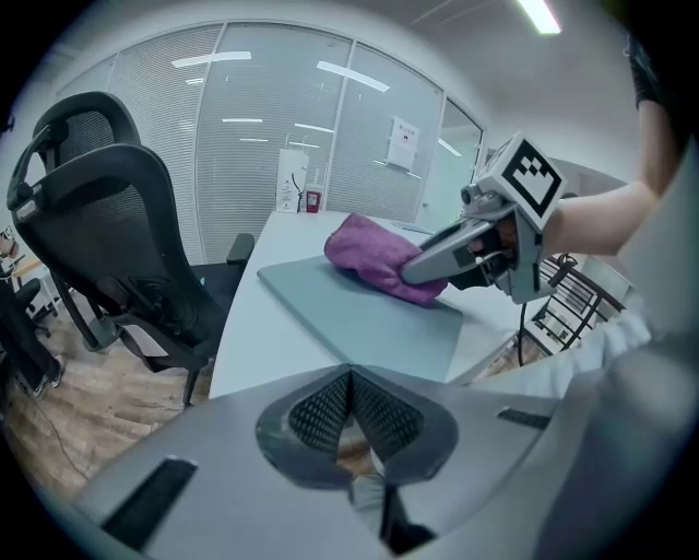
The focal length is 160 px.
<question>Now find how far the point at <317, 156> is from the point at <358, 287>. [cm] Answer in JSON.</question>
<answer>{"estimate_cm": 141.8}</answer>
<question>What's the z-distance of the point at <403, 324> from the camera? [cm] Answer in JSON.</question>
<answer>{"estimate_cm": 15.6}</answer>
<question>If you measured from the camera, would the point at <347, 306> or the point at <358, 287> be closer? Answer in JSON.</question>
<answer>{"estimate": "point at <347, 306>"}</answer>
